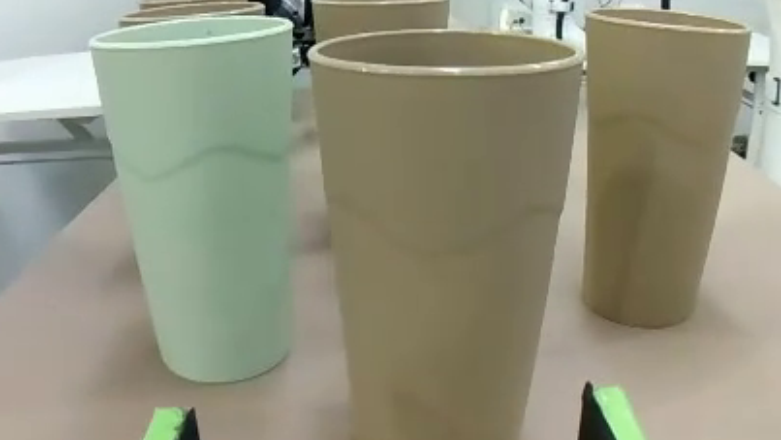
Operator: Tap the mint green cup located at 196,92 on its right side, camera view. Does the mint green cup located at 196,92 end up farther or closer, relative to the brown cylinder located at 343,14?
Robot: Farther
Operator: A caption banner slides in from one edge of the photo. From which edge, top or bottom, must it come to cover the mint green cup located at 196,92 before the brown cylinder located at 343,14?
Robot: Bottom
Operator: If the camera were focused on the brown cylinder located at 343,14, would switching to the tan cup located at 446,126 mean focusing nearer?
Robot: Yes
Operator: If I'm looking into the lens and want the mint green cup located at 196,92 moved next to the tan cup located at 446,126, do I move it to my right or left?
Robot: Left
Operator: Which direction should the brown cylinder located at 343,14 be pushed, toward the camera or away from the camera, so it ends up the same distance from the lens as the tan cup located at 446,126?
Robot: Toward the camera
